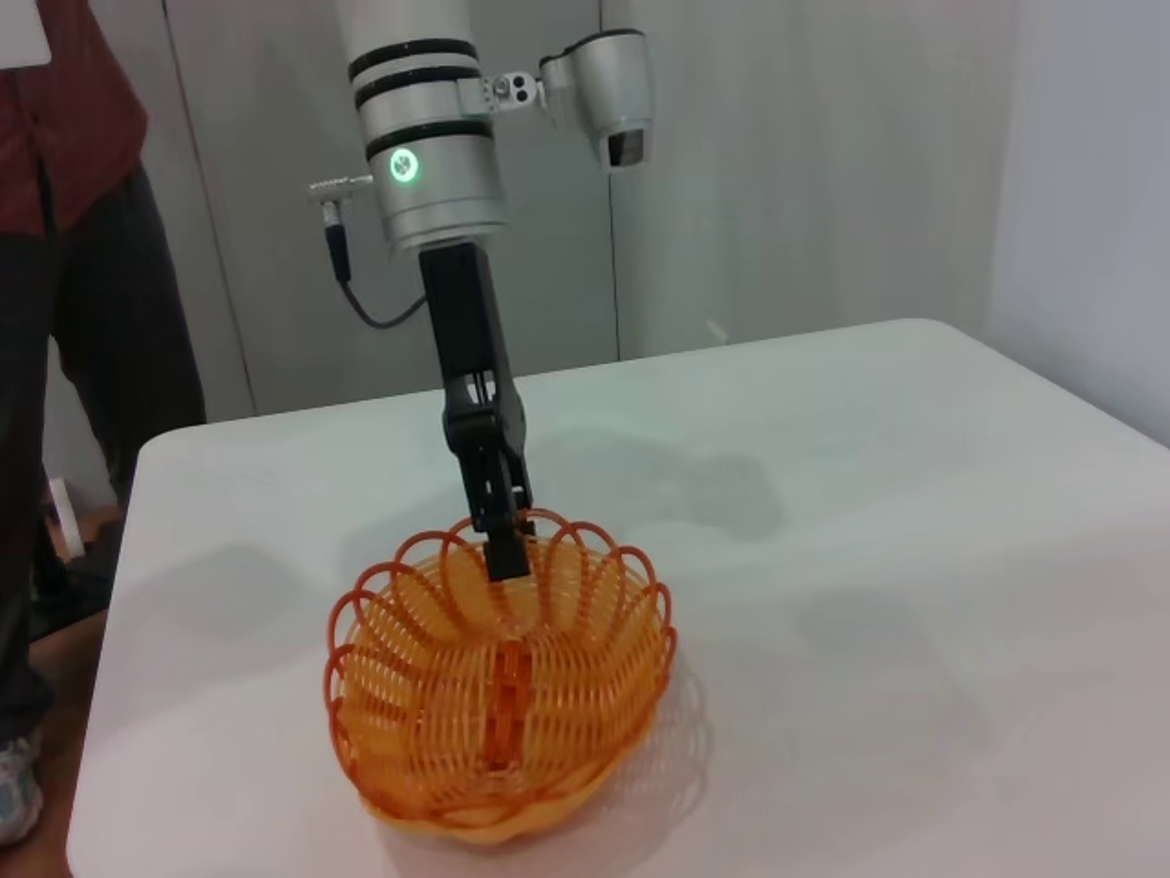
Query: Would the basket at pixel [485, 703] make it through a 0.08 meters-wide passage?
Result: Nope
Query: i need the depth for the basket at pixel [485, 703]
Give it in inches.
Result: 18.4 inches
